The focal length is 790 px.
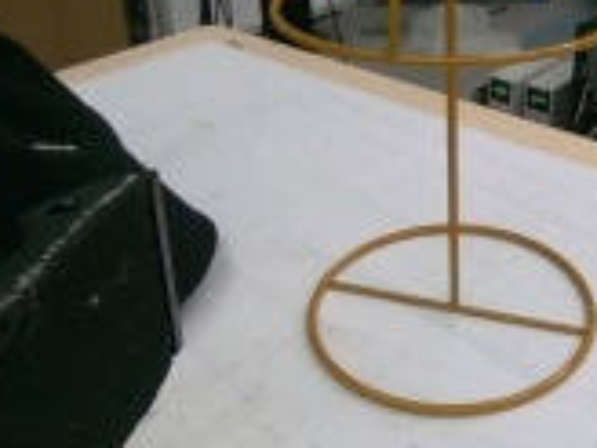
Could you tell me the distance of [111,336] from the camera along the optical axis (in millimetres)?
87

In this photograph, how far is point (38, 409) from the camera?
76 mm

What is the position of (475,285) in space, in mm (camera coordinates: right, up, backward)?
(101, -36, -445)

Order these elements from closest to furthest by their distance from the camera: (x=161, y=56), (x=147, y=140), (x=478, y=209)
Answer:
1. (x=478, y=209)
2. (x=147, y=140)
3. (x=161, y=56)

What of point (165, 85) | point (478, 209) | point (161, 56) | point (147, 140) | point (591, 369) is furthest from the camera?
point (161, 56)

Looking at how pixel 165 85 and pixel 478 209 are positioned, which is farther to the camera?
pixel 165 85

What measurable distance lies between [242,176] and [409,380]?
0.802ft

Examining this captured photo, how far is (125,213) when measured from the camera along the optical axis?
0.089 meters

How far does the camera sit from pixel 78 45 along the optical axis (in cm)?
195.1

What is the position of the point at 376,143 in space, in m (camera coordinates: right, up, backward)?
(0.061, 0.062, -0.609)

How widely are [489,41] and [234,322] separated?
2.231m

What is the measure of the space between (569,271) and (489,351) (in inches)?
3.15

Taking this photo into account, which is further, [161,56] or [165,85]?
[161,56]

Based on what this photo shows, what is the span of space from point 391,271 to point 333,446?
130 mm

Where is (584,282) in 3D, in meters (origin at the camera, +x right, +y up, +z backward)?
(0.160, -0.034, -0.427)

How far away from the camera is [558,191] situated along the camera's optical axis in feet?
1.707

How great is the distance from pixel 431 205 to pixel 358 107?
6.93 inches

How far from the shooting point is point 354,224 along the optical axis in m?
0.515

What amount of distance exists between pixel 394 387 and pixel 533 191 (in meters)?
0.204

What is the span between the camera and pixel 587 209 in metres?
0.496

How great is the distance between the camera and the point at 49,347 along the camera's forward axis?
0.077 meters

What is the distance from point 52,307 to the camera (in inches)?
3.04
